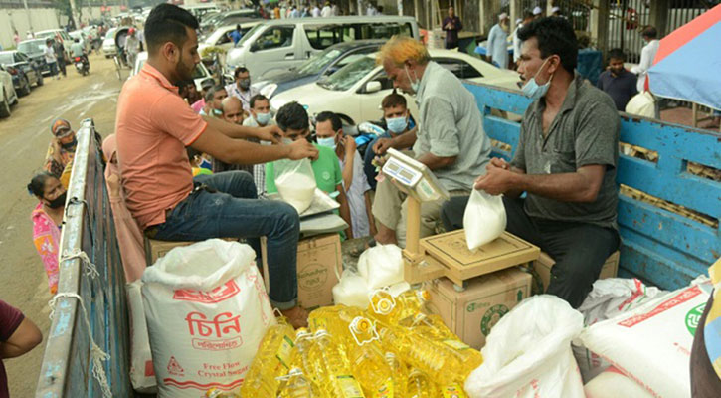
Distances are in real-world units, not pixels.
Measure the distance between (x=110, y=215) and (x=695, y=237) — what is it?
123 inches

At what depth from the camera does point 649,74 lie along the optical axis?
10.0ft

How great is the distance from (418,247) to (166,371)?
4.40 feet

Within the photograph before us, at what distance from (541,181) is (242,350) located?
1652 mm

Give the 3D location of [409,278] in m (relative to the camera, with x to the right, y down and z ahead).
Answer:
(0.25, 0.41, 2.76)

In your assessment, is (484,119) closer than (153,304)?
No

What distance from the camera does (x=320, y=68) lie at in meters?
9.94

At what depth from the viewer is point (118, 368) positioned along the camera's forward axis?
2.14m

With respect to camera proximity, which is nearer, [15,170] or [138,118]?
[138,118]

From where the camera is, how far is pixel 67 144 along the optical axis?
20.3ft

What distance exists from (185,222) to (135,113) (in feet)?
2.02

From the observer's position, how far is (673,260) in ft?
9.09

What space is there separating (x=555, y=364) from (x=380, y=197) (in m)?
2.02

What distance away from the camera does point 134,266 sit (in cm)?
320

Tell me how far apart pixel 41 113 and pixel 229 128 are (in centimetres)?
1539

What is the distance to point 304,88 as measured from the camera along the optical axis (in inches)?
360

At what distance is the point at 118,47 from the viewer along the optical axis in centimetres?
2417

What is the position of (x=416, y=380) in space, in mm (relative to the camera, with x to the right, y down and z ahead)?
(248, 808, 2389)

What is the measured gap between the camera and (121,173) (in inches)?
113

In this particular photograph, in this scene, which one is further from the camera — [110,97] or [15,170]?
[110,97]

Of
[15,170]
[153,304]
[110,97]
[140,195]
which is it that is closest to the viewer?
[153,304]

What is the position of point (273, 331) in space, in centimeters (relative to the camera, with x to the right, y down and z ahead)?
(-41, 64, 257)

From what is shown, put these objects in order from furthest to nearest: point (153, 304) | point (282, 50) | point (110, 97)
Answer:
point (110, 97) → point (282, 50) → point (153, 304)
